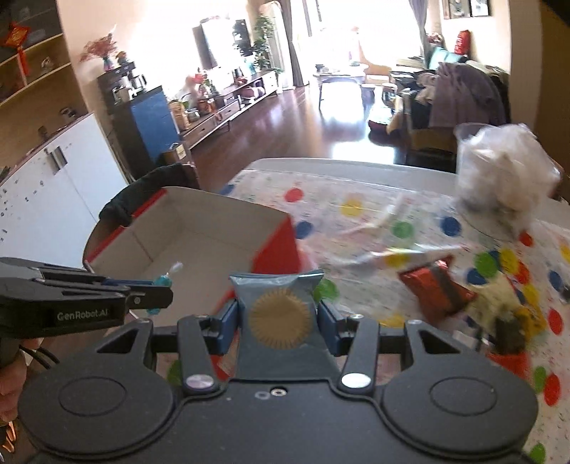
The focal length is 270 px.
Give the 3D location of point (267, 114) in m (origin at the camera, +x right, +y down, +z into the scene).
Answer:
(-0.170, -1.790, 3.391)

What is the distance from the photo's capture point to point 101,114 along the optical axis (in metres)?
1.74

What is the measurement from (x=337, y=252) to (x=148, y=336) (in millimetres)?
373

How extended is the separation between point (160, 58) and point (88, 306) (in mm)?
3026

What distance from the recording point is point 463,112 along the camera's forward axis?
1.28 meters

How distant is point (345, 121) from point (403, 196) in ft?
8.79

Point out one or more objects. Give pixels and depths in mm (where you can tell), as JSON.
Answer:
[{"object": "yellowish packet", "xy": [513, 314]}, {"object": "table", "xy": [356, 211], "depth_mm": 485}, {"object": "crumpled clear wrapper", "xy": [385, 246]}, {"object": "pale blue pouch", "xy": [279, 314], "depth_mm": 130}, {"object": "red-orange snack pack", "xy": [436, 289], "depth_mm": 288}]

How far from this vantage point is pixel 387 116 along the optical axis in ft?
7.72

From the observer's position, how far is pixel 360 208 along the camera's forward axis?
488mm

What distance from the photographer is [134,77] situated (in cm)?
178.9

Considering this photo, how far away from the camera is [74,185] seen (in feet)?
4.63

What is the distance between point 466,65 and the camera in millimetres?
1189

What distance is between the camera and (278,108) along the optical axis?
350.6cm

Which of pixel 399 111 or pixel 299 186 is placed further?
pixel 399 111

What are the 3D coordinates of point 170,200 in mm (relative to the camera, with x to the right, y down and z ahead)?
(-212, -83, 480)

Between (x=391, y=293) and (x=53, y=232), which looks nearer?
(x=391, y=293)

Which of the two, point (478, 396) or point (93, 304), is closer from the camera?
point (478, 396)

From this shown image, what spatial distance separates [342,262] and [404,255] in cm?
10.3
